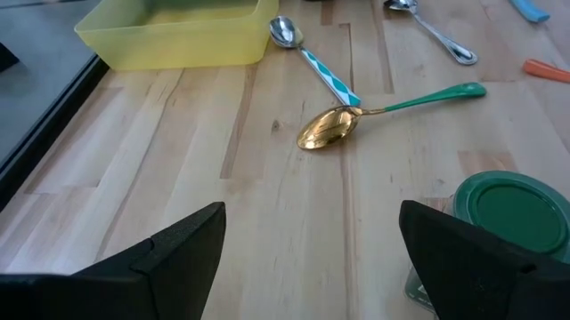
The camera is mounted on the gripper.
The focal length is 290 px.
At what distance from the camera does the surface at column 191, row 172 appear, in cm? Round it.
Approximately 29 cm
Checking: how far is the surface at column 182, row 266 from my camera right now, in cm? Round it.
Approximately 7 cm
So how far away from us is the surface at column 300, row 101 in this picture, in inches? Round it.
Approximately 13 in
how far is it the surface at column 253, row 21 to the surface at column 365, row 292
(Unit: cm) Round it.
Approximately 31 cm
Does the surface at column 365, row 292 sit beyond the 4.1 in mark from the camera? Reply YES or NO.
YES
